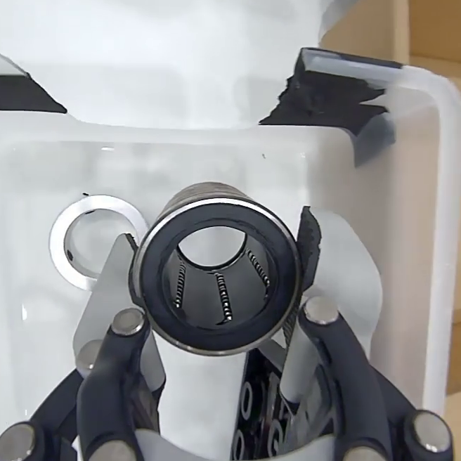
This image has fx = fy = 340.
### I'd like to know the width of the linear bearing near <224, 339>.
roughly 0.052 metres

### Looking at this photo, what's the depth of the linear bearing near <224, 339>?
The linear bearing near <224, 339> sits about 0.108 metres away.

